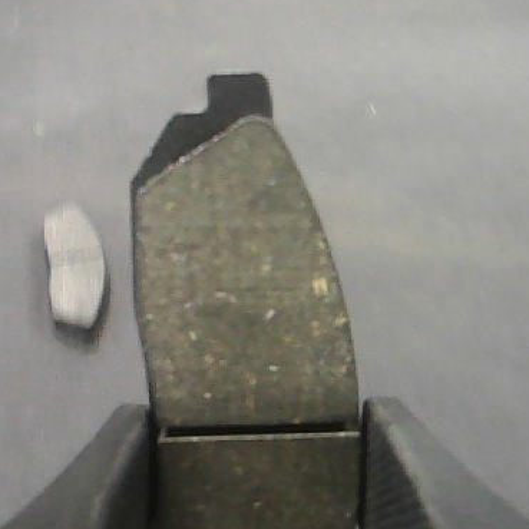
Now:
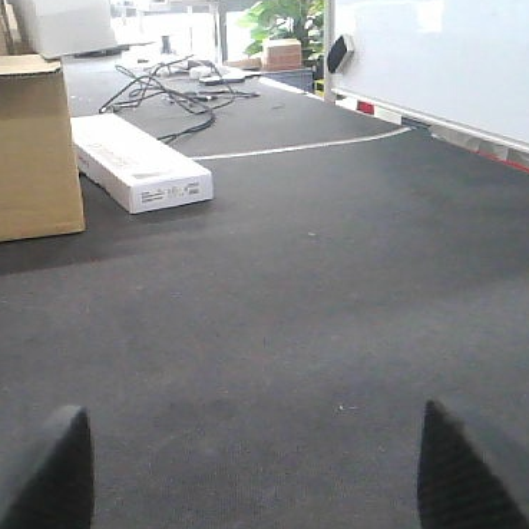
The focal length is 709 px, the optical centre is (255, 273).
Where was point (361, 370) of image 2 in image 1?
[402, 79]
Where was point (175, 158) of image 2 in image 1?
out of view
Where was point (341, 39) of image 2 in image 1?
out of view
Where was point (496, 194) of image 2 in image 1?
out of view
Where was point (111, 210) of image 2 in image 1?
out of view
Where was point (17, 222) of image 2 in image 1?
out of view
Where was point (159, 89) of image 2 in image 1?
out of view
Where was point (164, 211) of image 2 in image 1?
out of view
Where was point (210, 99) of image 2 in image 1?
out of view
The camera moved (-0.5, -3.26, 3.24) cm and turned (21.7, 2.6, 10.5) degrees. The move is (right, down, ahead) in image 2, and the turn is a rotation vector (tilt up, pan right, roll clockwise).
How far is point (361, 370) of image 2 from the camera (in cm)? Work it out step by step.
Same point in image 1: (402, 79)
Lens distortion: small
With the camera's turn undone = (402, 79) rotated by (-21.7, -2.6, -10.5) degrees = (352, 332)
Shift in y = 332 - 370 = -38 px
Pixels from centre = 332 - 273 = 59 px
Depth = (focal length * move down - pixels from centre * move ahead) / shift = (709 * (-3.26) - 59 * 3.24) / (-38) = (-2311.34 - 191.16) / (-38) = -2502.5 / (-38) = 65.9 cm
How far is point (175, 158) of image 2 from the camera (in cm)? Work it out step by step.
Same point in image 1: out of view, so can't triangulate
Estimated depth: about 120.2 cm
